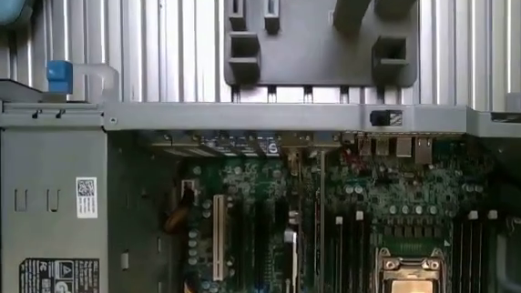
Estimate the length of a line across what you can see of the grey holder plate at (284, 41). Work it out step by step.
Actual span ≈ 20.4 cm
Edges: (225, 30), (417, 30)
Apparent span = 417 - 225 = 192 px
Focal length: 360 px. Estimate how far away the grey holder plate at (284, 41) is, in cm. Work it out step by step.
Distance from the camera = focal length · actual span / apparent span = 360 · 20.4 / 192 = 38.2 cm
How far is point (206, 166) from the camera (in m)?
0.37
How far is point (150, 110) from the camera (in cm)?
21.6
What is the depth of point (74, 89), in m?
0.38
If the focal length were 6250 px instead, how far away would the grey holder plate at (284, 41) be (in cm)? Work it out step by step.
Distance from the camera = focal length · actual span / apparent span = 6250 · 20.4 / 192 = 664.1 cm
